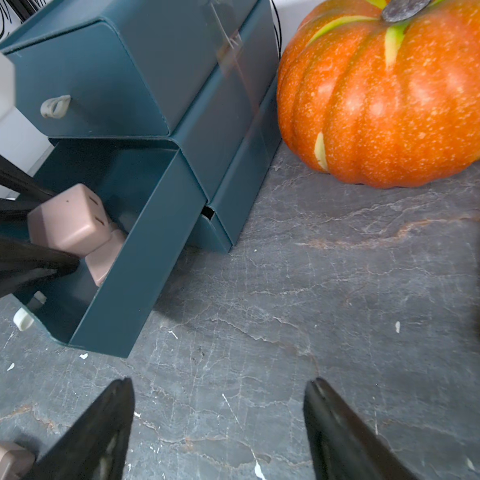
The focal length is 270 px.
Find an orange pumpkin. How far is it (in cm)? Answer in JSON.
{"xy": [405, 99], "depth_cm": 19.2}
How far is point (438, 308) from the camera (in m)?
0.212
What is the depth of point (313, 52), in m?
0.235
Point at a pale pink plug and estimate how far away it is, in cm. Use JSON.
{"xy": [69, 224], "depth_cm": 17.7}
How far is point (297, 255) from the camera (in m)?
0.280
